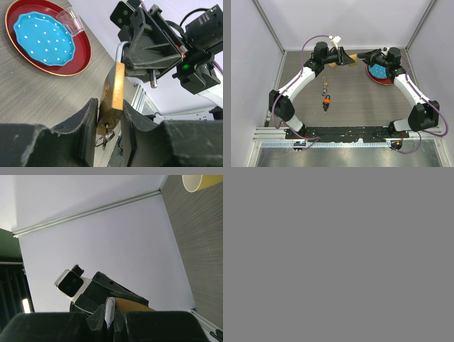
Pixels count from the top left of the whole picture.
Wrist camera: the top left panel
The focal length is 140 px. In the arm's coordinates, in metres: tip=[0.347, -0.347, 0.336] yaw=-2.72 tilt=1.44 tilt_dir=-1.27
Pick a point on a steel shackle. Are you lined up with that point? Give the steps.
Steel shackle: at (119, 52)
Spot straight below the gripper: (25, 135)
Error right in the image ≈ -0.007 m, ignoring height (the point only appears right of the landing spot because of the viewpoint)
Error up in the image ≈ 0.047 m
Image right, in the arm's axes = (cos(yaw), sin(yaw)) = (cos(-2.72), sin(-2.72)) = (-0.912, -0.409)
Image up, in the arm's axes = (-sin(yaw), cos(yaw)) = (0.409, -0.912)
Move = error right × image right + error up × image up = -0.007 × (-0.912, -0.409) + 0.047 × (0.409, -0.912) = (0.026, -0.040) m
Goal = tip + move = (0.347, -0.347) + (0.026, -0.040) = (0.373, -0.387) m
Length of the move = √(0.026² + (-0.040)²) = 0.048 m
Lined up (within 0.02 m)? 0.048 ≥ 0.02, so no
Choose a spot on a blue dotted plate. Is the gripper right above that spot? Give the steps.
Blue dotted plate: at (43, 38)
Spot straight below the gripper: (25, 135)
Error right in the image ≈ -0.035 m, ignoring height (the point only appears right of the landing spot because of the viewpoint)
Error up in the image ≈ 0.306 m
Image right, in the arm's axes = (cos(yaw), sin(yaw)) = (cos(-2.72), sin(-2.72)) = (-0.912, -0.409)
Image up, in the arm's axes = (-sin(yaw), cos(yaw)) = (0.409, -0.912)
Move = error right × image right + error up × image up = -0.035 × (-0.912, -0.409) + 0.306 × (0.409, -0.912) = (0.157, -0.265) m
Goal = tip + move = (0.347, -0.347) + (0.157, -0.265) = (0.504, -0.612) m
Length of the move = √(0.157² + (-0.265)²) = 0.308 m
Lined up (within 0.02 m)? 0.308 ≥ 0.02, so no
